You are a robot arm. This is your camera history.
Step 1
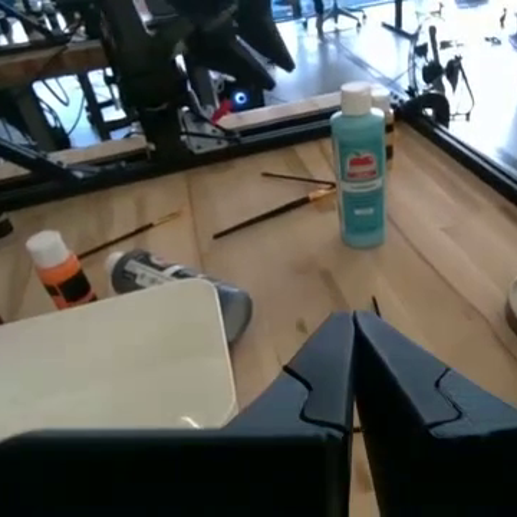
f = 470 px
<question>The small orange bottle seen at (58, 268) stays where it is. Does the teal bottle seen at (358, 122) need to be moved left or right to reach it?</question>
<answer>left</answer>
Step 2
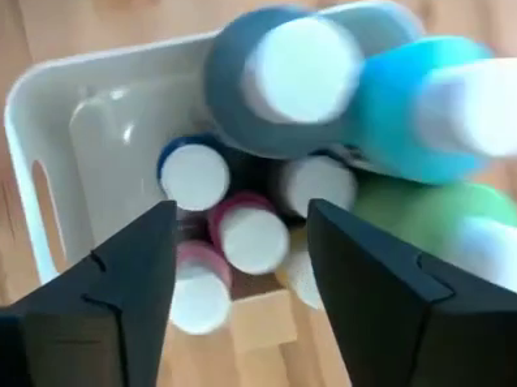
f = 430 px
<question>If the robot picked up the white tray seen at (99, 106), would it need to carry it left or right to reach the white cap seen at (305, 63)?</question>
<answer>right</answer>
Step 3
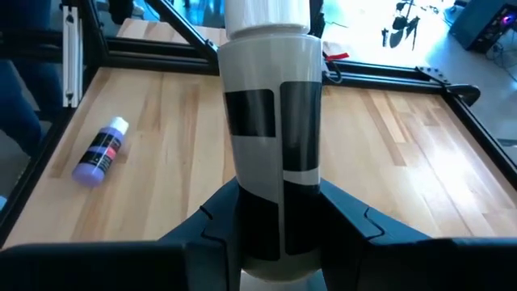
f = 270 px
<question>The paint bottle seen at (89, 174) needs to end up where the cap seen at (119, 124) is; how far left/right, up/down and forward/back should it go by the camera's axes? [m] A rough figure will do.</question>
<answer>right by 0.01 / up by 0.06 / forward by 0.06</answer>
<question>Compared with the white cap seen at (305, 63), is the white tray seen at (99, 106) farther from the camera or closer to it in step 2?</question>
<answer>farther</answer>
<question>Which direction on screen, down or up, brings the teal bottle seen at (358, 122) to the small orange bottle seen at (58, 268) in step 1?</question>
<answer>down</answer>
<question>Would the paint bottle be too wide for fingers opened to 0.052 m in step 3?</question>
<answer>nope</answer>
